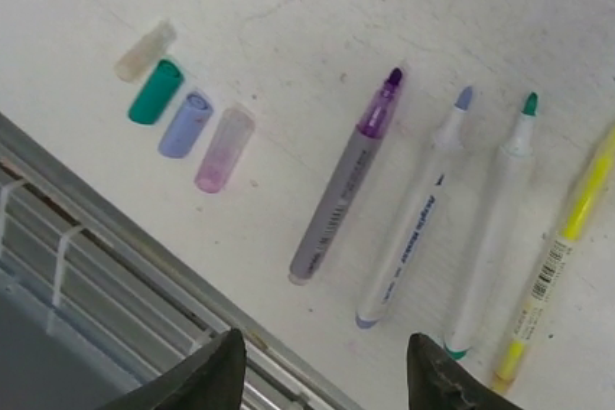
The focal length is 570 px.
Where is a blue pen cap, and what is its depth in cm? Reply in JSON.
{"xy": [195, 111], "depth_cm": 23.9}
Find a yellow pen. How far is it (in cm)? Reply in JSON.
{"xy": [594, 184], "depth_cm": 18.7}
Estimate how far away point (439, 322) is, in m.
0.246
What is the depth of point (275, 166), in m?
0.244
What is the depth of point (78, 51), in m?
0.259
